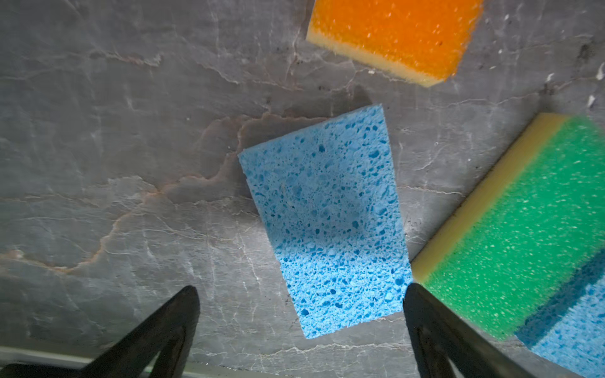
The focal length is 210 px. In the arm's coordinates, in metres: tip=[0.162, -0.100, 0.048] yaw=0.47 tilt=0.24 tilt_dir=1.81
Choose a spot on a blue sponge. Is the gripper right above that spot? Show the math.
Blue sponge: at (320, 175)
Spot straight below the gripper: (299, 261)
Gap right in the picture ≈ 0.012 m
Gap up in the picture ≈ 0.048 m
Picture right, in the arm's axes = (cos(yaw), sin(yaw)) = (cos(0.47), sin(0.47)) = (0.892, 0.453)
Picture up, in the arm's axes = (-sin(yaw), cos(yaw)) = (-0.453, 0.892)
Move = gap right × picture right + gap up × picture up = 0.012 × (0.892, 0.453) + 0.048 × (-0.453, 0.892) = (-0.011, 0.048) m
Goal = tip + move = (0.162, -0.100) + (-0.011, 0.048) = (0.151, -0.052) m
Distance to move = √((-0.011)² + 0.048²) = 0.049 m
Lined up (within 0.02 m)? 0.049 ≥ 0.02, so no
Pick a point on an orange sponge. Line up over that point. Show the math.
Orange sponge: at (410, 38)
Spot straight below the gripper: (299, 261)
Gap right in the picture ≈ 0.049 m
Gap up in the picture ≈ 0.106 m
Picture right, in the arm's axes = (cos(yaw), sin(yaw)) = (cos(0.47), sin(0.47)) = (0.892, 0.453)
Picture up, in the arm's axes = (-sin(yaw), cos(yaw)) = (-0.453, 0.892)
Move = gap right × picture right + gap up × picture up = 0.049 × (0.892, 0.453) + 0.106 × (-0.453, 0.892) = (-0.004, 0.117) m
Goal = tip + move = (0.162, -0.100) + (-0.004, 0.117) = (0.158, 0.017) m
Distance to move = √((-0.004)² + 0.117²) = 0.117 m
Lined up before moving (within 0.02 m)? 0.117 ≥ 0.02, so no
